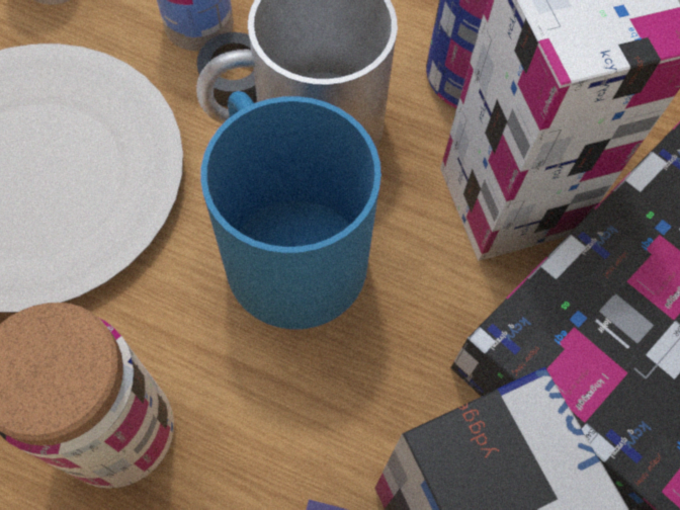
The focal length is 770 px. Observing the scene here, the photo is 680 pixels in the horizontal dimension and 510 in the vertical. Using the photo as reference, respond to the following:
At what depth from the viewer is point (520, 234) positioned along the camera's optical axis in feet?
1.548

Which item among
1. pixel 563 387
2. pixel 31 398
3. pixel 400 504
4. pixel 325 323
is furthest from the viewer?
pixel 325 323

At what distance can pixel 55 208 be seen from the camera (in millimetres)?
497

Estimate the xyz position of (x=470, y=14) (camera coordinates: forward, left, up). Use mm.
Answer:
(455, -77, 142)

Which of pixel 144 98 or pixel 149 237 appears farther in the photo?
pixel 144 98

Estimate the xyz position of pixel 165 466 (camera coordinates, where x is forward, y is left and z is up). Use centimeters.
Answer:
(43.6, 9.9, -12.1)

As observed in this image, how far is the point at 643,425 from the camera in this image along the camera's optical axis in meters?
0.392

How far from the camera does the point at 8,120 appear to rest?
523mm

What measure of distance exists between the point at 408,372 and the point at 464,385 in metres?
0.035

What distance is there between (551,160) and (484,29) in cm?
7.4

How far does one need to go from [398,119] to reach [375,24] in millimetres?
80

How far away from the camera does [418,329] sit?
0.474m

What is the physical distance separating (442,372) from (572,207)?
125mm

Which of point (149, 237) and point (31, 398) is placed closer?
point (31, 398)

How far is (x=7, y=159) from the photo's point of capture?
51.1 centimetres

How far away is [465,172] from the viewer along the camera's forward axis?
0.471 m

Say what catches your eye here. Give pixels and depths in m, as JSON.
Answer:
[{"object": "mug", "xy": [316, 54], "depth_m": 0.528}, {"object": "jar", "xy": [73, 395], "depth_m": 0.318}, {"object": "box", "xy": [559, 111], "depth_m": 0.345}]

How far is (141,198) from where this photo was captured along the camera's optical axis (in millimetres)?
493
